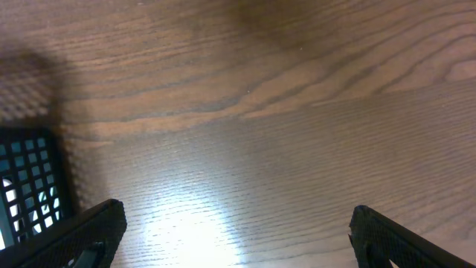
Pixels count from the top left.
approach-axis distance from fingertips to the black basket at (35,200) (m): 0.098
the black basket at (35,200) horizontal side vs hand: left
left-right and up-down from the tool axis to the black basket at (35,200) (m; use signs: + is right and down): [-0.182, 0.074]
